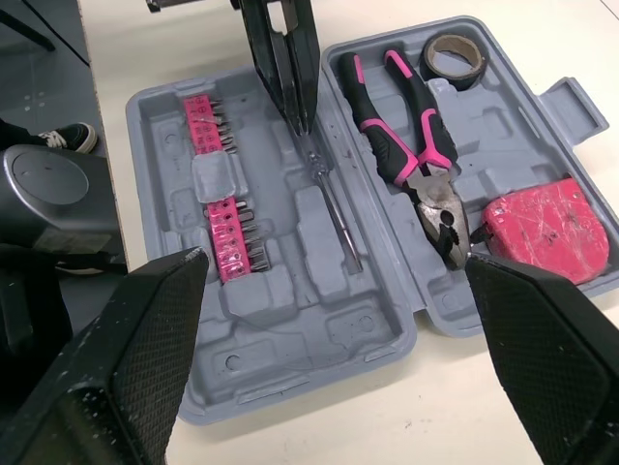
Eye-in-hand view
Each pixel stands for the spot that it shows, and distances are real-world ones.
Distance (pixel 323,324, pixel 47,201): 9.6 in
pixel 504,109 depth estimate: 9.5 in
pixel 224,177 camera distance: 8.5 in
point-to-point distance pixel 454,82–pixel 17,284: 12.1 in
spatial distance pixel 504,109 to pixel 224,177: 7.1 in
